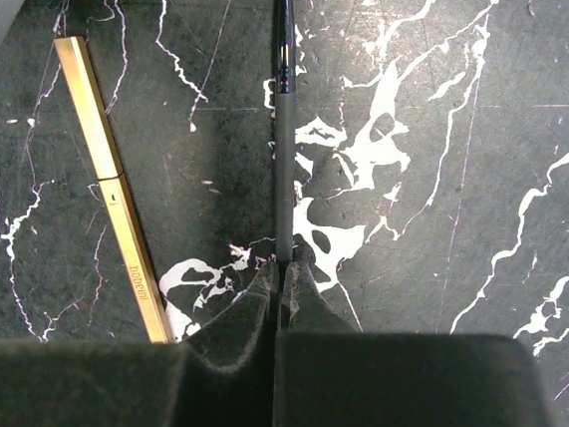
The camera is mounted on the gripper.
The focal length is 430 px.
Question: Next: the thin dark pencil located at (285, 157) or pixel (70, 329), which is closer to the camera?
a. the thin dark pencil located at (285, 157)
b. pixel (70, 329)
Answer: a. the thin dark pencil located at (285, 157)

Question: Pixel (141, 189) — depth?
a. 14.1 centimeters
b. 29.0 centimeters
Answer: a. 14.1 centimeters

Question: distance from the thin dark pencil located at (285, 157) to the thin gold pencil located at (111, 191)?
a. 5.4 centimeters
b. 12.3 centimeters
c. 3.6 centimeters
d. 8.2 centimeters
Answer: a. 5.4 centimeters

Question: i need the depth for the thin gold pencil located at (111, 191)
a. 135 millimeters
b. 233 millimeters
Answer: a. 135 millimeters

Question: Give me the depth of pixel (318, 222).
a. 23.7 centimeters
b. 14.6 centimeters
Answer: b. 14.6 centimeters

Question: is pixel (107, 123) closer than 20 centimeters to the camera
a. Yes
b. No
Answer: a. Yes

